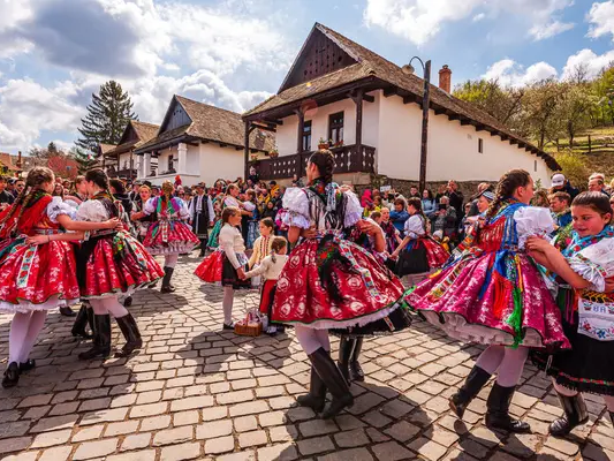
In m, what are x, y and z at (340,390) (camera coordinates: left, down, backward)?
(-0.24, 1.15, -2.60)

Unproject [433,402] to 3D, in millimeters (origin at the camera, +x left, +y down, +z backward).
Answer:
(-1061, 1440, -3008)

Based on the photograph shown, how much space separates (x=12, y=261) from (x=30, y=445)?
1693mm

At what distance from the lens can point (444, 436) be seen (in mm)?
2565

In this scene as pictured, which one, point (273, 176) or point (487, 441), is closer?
point (487, 441)

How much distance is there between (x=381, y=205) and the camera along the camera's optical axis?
9376 mm

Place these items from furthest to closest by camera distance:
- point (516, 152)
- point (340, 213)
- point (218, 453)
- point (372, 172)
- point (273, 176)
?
point (516, 152) → point (273, 176) → point (372, 172) → point (340, 213) → point (218, 453)

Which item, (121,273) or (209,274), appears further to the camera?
(209,274)

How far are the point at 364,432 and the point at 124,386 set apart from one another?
216 cm

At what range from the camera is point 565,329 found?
2.34 m

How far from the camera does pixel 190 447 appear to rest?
2414 mm

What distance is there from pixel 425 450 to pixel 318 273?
1.38m

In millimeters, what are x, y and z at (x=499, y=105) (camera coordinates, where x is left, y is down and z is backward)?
(-19255, -12510, -35869)

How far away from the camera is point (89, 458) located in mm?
2323

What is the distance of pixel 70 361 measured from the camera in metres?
3.82

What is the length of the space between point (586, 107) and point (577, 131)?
8.92ft

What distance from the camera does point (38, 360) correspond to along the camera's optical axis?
385 cm

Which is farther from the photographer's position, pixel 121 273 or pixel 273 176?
pixel 273 176

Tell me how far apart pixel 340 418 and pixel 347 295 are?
1.02 m

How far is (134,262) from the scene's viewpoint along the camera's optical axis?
3.86 metres

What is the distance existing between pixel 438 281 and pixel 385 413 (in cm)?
113

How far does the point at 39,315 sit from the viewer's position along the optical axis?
353 centimetres

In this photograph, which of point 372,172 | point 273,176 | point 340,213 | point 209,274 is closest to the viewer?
point 340,213
